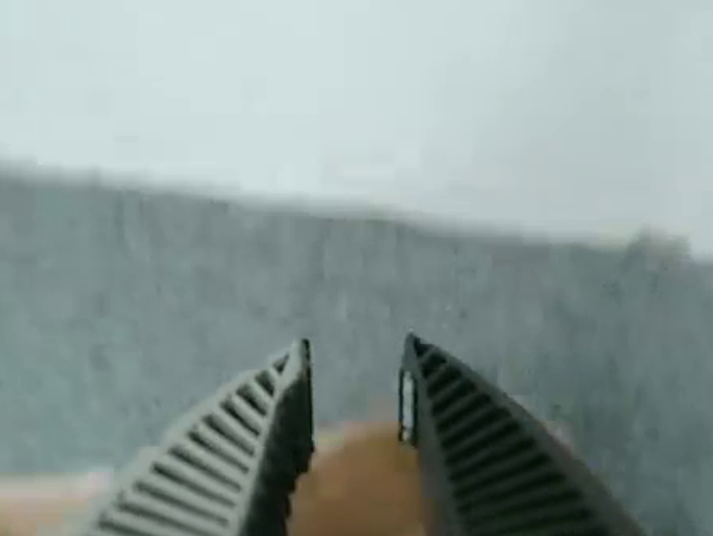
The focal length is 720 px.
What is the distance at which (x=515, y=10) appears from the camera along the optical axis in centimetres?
29.8

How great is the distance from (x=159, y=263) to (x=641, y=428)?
0.24m

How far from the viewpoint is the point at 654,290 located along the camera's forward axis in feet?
1.11

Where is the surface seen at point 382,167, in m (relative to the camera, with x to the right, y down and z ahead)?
(0.014, -0.052, 0.371)

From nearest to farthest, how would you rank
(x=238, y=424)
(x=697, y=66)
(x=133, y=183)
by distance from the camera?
(x=238, y=424) → (x=697, y=66) → (x=133, y=183)

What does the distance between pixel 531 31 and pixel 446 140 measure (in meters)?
0.07

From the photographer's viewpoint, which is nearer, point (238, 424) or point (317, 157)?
point (238, 424)

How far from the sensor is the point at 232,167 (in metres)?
0.39

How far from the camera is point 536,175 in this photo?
355mm

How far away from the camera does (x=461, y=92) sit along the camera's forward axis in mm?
332

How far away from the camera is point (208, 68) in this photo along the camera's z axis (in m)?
0.36

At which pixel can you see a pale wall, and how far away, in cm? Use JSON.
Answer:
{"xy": [395, 16], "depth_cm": 31.3}

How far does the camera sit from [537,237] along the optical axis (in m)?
0.35

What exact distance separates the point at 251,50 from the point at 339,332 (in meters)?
0.14

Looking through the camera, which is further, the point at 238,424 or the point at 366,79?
the point at 366,79

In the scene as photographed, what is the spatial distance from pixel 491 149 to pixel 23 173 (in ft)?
0.81

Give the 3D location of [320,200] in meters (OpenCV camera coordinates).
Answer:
(-0.019, -0.035, 0.375)

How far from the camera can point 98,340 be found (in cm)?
34.3
